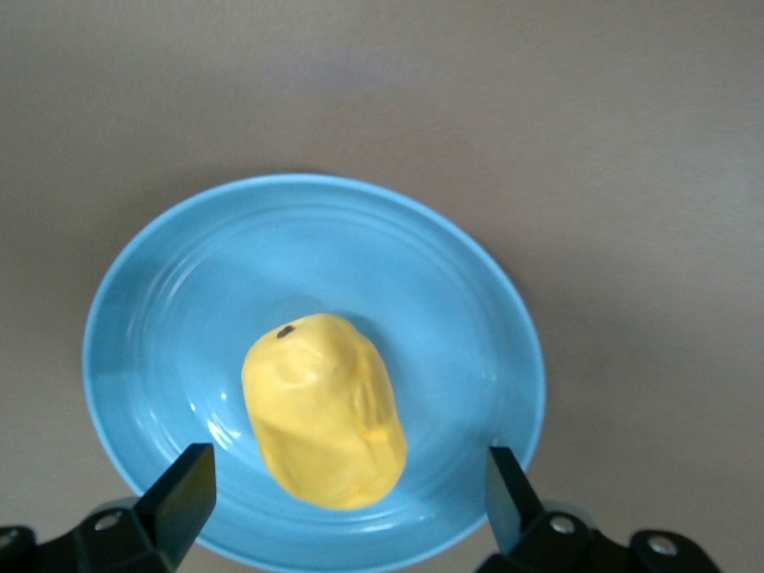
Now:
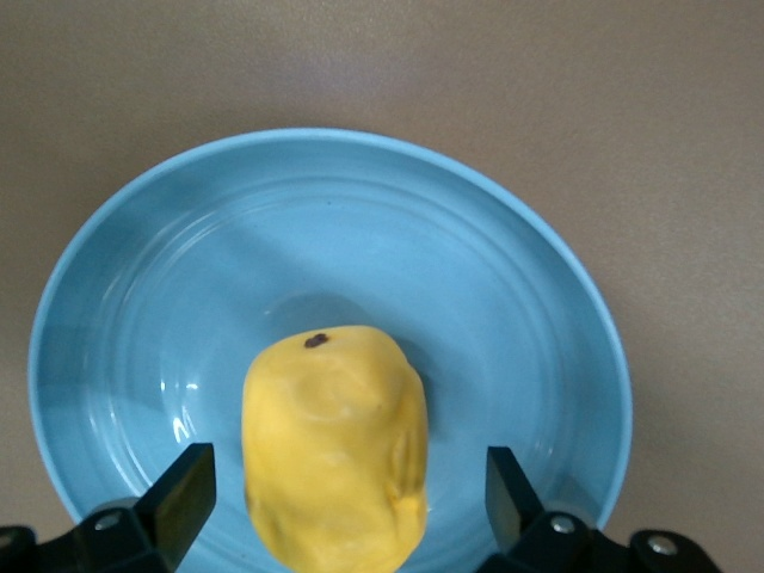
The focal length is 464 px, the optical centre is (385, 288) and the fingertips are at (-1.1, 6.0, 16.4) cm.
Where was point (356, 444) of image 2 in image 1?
[324, 399]
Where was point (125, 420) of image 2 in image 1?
[163, 417]
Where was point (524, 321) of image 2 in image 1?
[449, 284]
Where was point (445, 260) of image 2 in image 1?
[377, 250]
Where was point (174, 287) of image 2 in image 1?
[178, 313]
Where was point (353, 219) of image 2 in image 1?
[299, 233]
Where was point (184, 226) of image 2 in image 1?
[174, 267]
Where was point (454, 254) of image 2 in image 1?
[382, 244]
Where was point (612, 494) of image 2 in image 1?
[540, 407]
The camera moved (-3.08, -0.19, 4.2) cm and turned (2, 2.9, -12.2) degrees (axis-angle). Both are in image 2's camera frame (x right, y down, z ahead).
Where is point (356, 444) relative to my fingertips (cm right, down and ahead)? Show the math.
Match in image 1: (324, 399)
Lens distortion: small
Without the rotation = (324, 399) rotated by (-2, -2.9, 12.2) degrees = (275, 399)
Shift in x = 275 − 356 = -81 px
Pixels from centre = 275 − 385 = -110 px
Depth = (focal length × move right − pixels from centre × move ahead) ÷ shift = (464 × (-3.08) − (-110) × 4.2) ÷ (-81) = (-1429.12 − (-462)) ÷ (-81) = -967.12 ÷ (-81) = 11.9 cm
Right of the camera = (x − centre x) × depth ÷ focal length = (356 − 385) × 11.9 ÷ 464 = -0.7 cm
Down from the camera = (y − centre y) × depth ÷ focal length = (444 − 288) × 11.9 ÷ 464 = 4.0 cm
From the fingertips = (right, down, depth) − fingertips = (-0.7, 4.0, 11.9) − (-1.1, 6.0, 16.4) = (0.4, -2.0, -4.5) cm
Between the fingers? no
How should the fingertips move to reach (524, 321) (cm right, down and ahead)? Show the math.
Match in image 1: (449, 284)
Lens distortion: small
Without the rotation = (449, 284) rotated by (-2, -2.9, 12.2) degrees = (423, 311)
Shift in x = 423 − 524 = -101 px
Pixels from centre = 423 − 385 = 38 px
Depth = (focal length × move right − pixels from centre × move ahead) ÷ shift = (464 × (-3.08) − 38 × 4.2) ÷ (-101) = (-1429.12 − 159.6) ÷ (-101) = -1588.72 ÷ (-101) = 15.7 cm
Right of the camera = (x − centre x) × depth ÷ focal length = (524 − 385) × 15.7 ÷ 464 = 4.7 cm
Down from the camera = (y − centre y) × depth ÷ focal length = (321 − 288) × 15.7 ÷ 464 = 1.1 cm
From the fingertips = (right, down, depth) − fingertips = (4.7, 1.1, 15.7) − (-1.1, 6.0, 16.4) = (5.8, -4.9, -0.7) cm
Between the fingers? no
